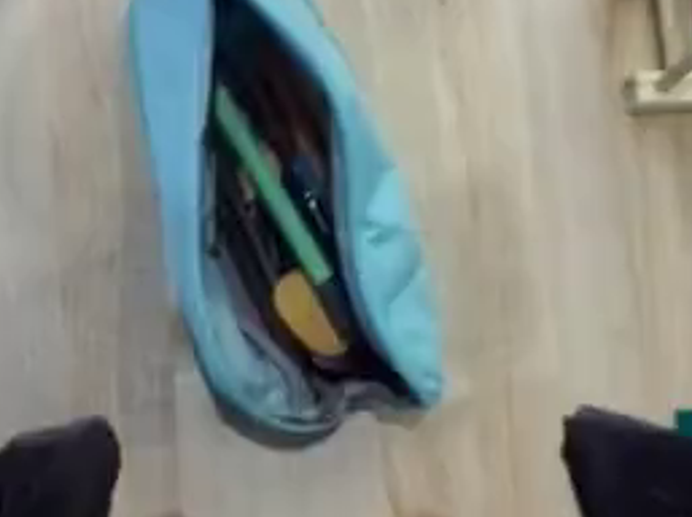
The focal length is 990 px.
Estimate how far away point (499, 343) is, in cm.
46.6
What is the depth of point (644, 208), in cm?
48.6
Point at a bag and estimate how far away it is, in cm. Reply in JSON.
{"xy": [297, 265], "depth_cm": 42.3}
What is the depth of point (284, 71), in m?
0.421
